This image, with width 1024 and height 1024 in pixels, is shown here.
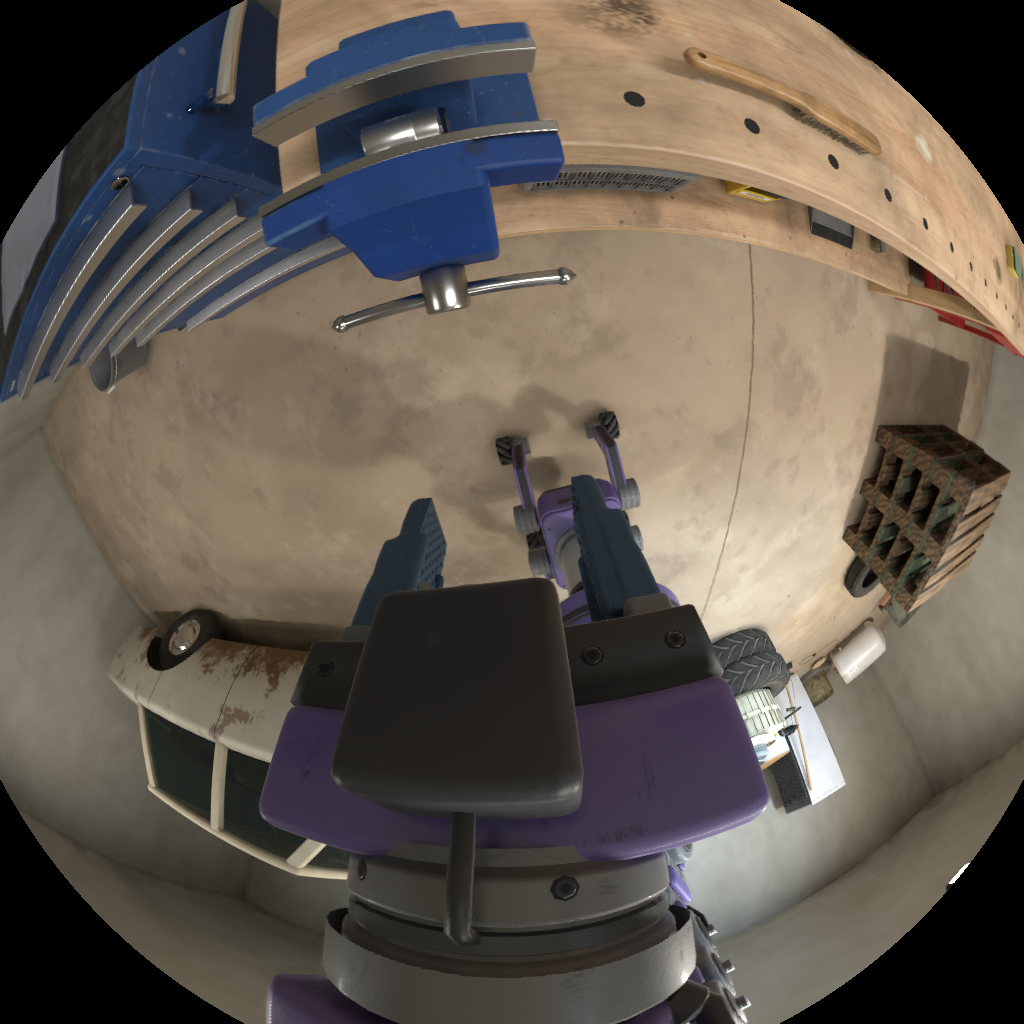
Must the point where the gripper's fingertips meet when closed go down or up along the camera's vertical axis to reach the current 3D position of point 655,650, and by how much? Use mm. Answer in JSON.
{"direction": "down", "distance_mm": 28}

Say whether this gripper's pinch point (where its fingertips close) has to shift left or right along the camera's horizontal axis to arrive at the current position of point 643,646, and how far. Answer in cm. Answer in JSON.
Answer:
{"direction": "right", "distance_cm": 3.0}

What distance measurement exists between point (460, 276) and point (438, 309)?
25mm

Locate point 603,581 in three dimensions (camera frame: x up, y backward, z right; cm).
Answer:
(-2.0, -9.5, 2.6)

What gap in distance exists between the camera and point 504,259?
0.877 m

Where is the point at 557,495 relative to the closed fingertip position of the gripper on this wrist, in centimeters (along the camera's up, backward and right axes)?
(4.7, -82.3, 13.2)

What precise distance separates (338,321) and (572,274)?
0.509 ft

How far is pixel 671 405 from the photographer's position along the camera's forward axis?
1146mm

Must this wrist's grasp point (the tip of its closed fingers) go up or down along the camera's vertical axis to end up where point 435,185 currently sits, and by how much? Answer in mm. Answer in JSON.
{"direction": "up", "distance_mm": 135}

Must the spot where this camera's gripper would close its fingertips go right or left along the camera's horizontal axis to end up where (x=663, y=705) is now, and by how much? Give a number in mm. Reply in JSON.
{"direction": "right", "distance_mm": 30}

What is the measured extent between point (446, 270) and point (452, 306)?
0.024 meters

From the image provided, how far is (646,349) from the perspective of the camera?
1.036 meters

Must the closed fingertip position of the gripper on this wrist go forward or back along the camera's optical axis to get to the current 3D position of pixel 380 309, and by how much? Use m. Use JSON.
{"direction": "forward", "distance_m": 0.029}

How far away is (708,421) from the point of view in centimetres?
117.6

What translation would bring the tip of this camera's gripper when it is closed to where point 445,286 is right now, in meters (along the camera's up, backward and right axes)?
(0.134, -0.016, -0.036)

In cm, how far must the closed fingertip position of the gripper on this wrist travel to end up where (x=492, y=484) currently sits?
116.9

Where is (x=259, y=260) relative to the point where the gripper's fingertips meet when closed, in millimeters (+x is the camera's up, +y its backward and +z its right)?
(566, -330, -565)

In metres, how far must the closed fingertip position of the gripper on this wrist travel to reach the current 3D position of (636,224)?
0.918

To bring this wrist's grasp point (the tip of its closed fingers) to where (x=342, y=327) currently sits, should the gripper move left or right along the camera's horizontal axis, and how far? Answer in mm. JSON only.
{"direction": "left", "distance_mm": 110}

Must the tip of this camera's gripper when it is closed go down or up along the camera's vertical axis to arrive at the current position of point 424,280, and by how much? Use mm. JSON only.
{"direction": "up", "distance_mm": 141}
